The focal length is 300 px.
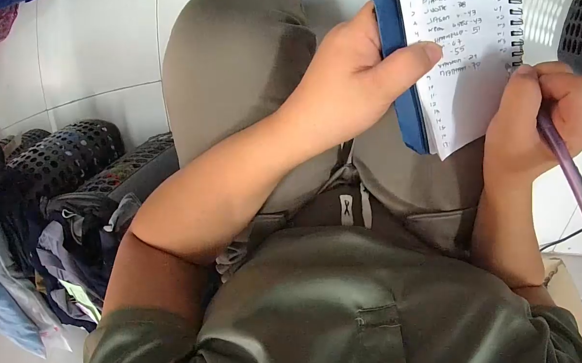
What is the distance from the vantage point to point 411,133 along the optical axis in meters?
0.196

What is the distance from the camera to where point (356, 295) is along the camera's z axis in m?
0.184

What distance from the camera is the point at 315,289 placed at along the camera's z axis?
0.598 ft

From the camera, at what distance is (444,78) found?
16.8 cm

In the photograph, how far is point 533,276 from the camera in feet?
0.723

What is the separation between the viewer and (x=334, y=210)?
0.290 metres

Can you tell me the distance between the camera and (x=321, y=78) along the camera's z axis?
0.169 m

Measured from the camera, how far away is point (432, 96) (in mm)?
174

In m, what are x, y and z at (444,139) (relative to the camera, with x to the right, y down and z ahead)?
(0.106, -0.032, 0.189)

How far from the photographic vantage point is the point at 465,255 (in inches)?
10.99
